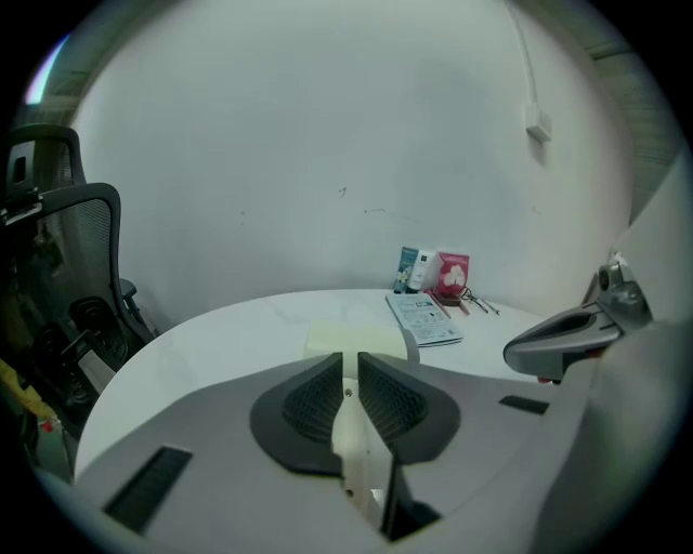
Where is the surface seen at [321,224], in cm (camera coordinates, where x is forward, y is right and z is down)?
(35.1, -6.0, -11.3)

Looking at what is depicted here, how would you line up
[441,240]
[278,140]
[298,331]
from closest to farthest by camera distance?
[298,331], [278,140], [441,240]

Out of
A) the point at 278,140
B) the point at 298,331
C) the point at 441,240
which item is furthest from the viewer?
the point at 441,240

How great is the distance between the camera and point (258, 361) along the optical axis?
17.6 cm

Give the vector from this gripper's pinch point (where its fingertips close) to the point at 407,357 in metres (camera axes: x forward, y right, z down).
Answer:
(0.033, 0.050, 0.026)

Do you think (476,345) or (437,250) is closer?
(476,345)

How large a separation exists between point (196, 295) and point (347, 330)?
0.576m

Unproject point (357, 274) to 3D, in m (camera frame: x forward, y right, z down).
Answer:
(0.391, 0.024, -0.002)

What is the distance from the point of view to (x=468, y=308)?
1.167 ft

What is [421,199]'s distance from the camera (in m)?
0.326

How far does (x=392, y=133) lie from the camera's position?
0.271 m

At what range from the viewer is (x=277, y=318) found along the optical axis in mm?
254

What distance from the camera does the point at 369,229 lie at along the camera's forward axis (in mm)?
354

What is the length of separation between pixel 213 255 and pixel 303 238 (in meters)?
0.276

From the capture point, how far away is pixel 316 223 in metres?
0.350

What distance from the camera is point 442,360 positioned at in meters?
0.211

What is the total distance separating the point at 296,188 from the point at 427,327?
38.2 cm

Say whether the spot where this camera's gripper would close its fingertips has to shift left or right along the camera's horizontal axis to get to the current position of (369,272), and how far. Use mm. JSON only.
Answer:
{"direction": "right", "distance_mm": 45}

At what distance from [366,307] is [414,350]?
0.168 metres

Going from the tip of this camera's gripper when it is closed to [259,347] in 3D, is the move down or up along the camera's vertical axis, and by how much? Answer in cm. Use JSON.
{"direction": "down", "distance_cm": 4.6}

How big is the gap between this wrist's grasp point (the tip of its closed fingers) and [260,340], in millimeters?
169

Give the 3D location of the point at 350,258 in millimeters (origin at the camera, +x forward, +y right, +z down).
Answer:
(377, 5, -40)

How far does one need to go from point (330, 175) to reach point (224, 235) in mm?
307

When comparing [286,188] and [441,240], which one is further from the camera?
[441,240]

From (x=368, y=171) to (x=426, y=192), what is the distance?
5.28 inches

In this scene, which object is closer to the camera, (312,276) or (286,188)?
(286,188)

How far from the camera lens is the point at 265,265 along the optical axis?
38.8 centimetres
